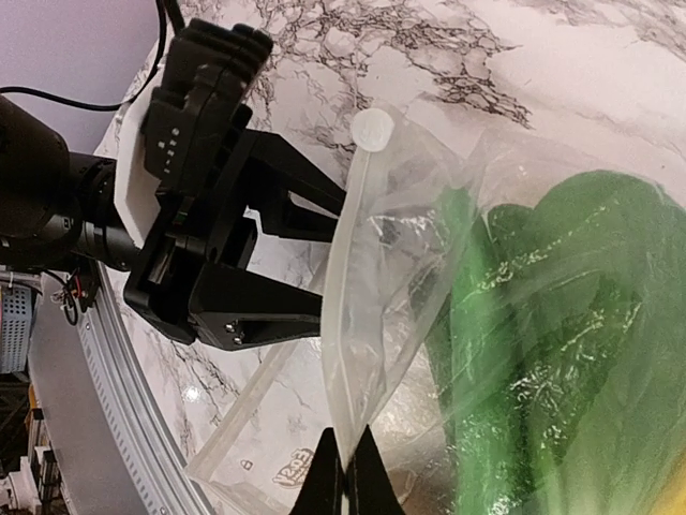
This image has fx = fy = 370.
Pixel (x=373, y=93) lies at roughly 0.236 m from the camera.
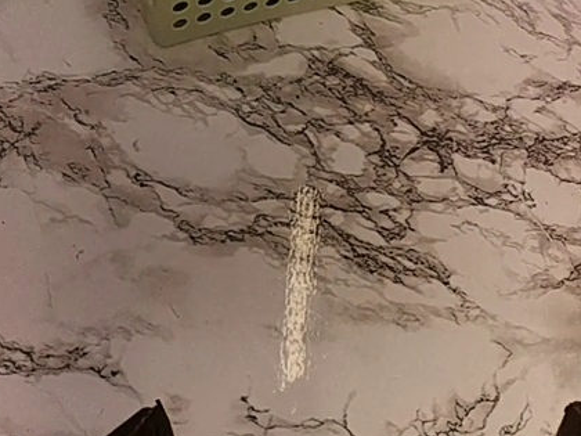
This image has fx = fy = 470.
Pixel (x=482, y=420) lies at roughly 0.237 m from the camera.
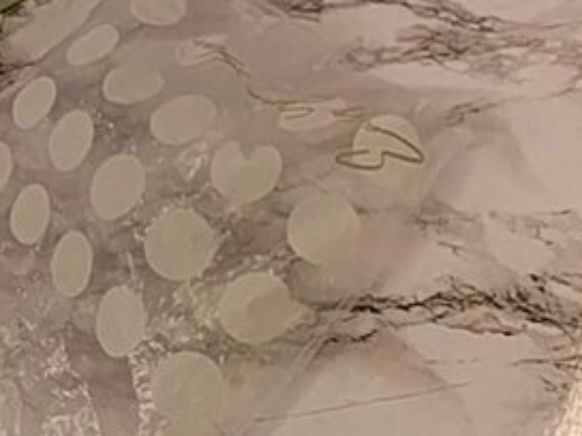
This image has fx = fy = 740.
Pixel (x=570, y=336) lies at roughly 0.281 m from the camera.
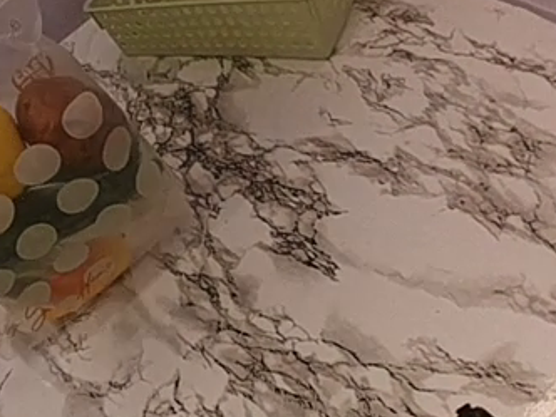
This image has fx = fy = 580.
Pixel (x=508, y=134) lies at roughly 0.436 m from the camera.
